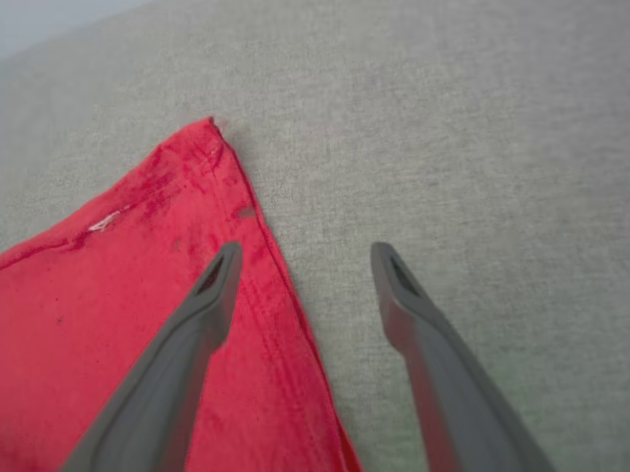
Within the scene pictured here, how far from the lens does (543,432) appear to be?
0.11 meters

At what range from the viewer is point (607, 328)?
0.378 feet

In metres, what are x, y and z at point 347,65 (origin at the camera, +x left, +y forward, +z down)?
(-0.018, 0.189, -0.099)

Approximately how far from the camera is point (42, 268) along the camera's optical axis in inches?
6.86

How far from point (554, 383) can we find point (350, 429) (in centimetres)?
7.2

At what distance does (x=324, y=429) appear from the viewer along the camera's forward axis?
119 mm

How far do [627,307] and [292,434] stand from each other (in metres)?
0.13

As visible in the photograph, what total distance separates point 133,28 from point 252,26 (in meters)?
0.13

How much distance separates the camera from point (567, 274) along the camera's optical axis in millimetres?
123

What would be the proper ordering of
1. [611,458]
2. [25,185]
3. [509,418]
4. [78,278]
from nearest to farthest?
[509,418] < [611,458] < [78,278] < [25,185]

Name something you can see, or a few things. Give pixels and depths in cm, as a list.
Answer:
- red cloth (77, 316): 15.7 cm

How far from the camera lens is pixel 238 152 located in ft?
0.59

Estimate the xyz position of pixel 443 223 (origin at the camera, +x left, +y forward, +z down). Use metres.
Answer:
(-0.054, 0.139, -0.005)

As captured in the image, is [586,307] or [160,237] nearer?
[586,307]

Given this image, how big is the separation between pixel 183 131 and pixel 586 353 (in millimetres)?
200

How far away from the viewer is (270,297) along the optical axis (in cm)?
14.0

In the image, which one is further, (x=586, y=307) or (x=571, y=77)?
(x=571, y=77)

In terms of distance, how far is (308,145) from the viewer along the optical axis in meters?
0.17
